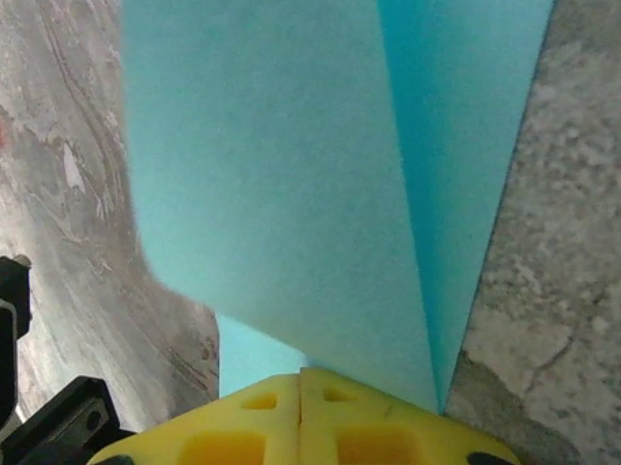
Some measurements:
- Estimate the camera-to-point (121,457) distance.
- Roughly 7 centimetres
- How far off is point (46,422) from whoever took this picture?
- Roughly 16 centimetres
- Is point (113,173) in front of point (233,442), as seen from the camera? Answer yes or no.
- No
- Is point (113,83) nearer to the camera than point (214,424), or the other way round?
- Point (214,424)
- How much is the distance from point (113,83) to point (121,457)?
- Roughly 10 centimetres
